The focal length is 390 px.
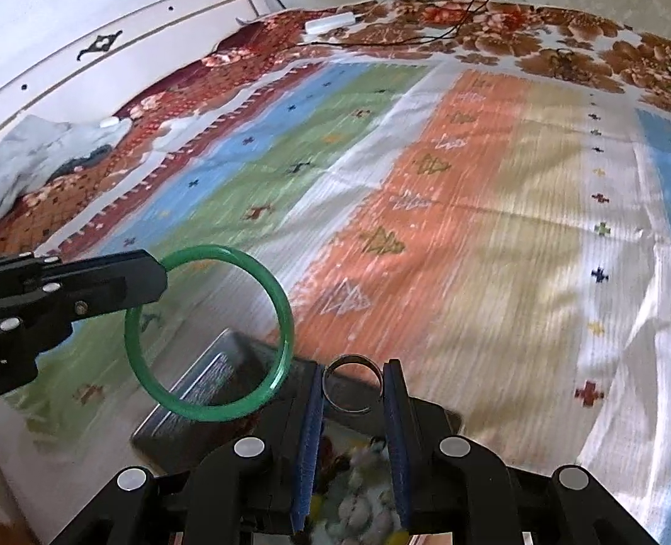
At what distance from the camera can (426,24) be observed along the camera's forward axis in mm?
820

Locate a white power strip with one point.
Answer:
(325, 21)

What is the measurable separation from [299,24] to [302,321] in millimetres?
1008

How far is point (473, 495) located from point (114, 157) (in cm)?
75.2

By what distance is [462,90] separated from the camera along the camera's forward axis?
55.2cm

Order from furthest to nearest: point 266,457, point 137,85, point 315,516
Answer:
1. point 137,85
2. point 315,516
3. point 266,457

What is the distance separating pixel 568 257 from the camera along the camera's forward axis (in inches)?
11.25

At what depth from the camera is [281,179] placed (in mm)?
439

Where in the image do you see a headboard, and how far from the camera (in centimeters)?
[107,40], 76.6 centimeters

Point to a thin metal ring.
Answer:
(353, 357)

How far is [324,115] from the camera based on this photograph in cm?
55.4

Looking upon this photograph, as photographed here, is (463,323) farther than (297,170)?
No

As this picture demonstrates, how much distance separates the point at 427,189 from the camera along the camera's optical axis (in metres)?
0.386

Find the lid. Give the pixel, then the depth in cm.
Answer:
(209, 381), 20.1 cm

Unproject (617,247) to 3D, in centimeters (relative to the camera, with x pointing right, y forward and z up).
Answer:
(25.2, 27.9, 2.5)

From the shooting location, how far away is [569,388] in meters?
0.210

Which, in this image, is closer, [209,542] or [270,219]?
[209,542]

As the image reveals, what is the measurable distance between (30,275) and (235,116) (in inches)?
22.18

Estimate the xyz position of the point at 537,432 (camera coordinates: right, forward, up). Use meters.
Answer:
(0.120, 0.194, -0.095)

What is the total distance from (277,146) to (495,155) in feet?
0.926

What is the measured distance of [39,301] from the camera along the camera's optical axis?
0.324 ft
